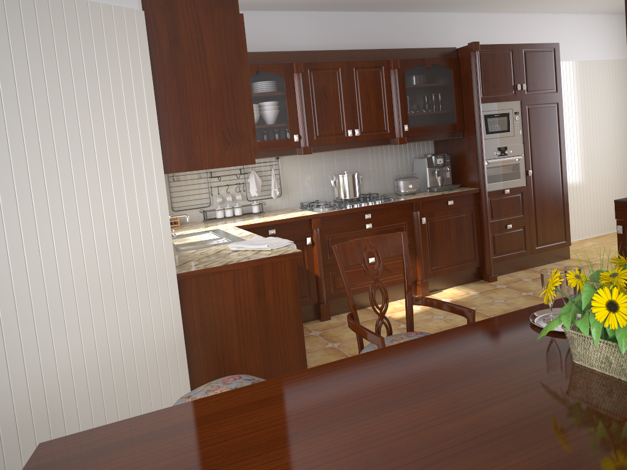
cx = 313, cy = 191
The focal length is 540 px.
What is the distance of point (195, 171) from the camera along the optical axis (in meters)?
4.24

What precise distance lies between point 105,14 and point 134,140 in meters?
0.50

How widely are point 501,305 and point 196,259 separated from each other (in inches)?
95.9

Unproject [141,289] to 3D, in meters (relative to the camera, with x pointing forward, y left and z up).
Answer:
(2.19, 0.70, -0.40)

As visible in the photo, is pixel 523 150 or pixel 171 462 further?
pixel 523 150

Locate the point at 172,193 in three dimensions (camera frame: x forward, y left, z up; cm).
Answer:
(418, 109, -1)

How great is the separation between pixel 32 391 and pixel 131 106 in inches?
43.2

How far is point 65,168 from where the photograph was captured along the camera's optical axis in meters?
1.94

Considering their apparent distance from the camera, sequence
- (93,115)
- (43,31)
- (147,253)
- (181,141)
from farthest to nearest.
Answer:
(181,141), (147,253), (93,115), (43,31)

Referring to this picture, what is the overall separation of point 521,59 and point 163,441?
459cm

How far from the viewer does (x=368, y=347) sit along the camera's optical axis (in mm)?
1959

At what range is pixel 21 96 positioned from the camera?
1.82 metres

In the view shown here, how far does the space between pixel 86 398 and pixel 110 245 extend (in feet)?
1.84

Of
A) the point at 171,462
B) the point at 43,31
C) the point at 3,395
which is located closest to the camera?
the point at 171,462

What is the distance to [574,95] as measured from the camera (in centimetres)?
586

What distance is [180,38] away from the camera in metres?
2.39

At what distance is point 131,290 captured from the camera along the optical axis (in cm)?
215

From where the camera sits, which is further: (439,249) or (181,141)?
(439,249)

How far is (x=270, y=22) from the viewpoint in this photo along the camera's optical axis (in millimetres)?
4442

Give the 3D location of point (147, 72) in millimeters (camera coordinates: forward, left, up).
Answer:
(2251, 691, 496)

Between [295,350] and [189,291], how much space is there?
61cm

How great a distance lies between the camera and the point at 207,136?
8.05 ft

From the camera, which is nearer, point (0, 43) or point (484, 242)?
point (0, 43)
